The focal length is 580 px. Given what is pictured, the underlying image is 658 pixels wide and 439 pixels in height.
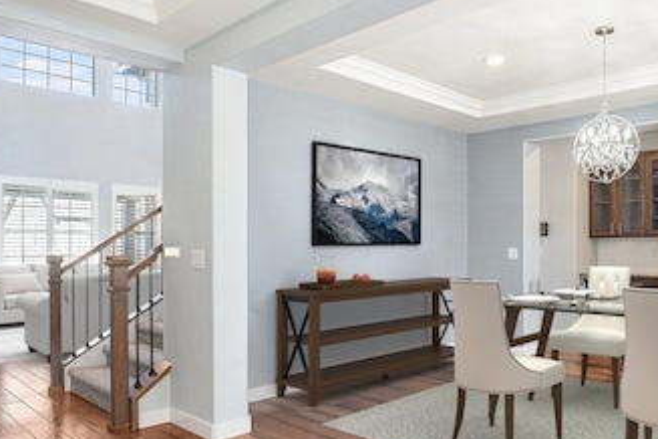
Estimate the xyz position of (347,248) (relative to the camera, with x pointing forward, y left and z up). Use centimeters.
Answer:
(516, -19, -27)

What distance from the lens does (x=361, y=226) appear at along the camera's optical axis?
5241mm

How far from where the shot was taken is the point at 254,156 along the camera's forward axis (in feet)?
15.1

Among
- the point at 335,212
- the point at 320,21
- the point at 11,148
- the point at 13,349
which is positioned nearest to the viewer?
the point at 320,21

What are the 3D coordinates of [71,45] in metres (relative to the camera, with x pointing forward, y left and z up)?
(3.69, 1.45, 0.99)

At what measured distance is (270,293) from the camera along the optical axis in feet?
15.2

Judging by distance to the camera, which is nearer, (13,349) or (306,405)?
(306,405)

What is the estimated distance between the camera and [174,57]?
389 centimetres

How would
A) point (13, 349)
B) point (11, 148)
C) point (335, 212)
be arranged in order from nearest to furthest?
1. point (335, 212)
2. point (13, 349)
3. point (11, 148)

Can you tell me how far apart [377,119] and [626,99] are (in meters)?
2.22

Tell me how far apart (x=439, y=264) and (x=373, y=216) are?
1112mm

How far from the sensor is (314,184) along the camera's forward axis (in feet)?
16.2

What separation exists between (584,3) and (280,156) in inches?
98.7

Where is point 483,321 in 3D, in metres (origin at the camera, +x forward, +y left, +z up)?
(3.02, -0.85, -0.56)

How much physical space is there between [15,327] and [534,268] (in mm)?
7073

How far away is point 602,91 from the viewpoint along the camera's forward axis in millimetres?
4568

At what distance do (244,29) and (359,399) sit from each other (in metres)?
2.66

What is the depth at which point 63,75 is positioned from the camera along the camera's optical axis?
1004cm

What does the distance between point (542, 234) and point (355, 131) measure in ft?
8.84

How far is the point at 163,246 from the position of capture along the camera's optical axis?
4.10 metres

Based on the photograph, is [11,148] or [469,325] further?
[11,148]

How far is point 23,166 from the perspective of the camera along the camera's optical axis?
371 inches

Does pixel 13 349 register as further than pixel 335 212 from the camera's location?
Yes
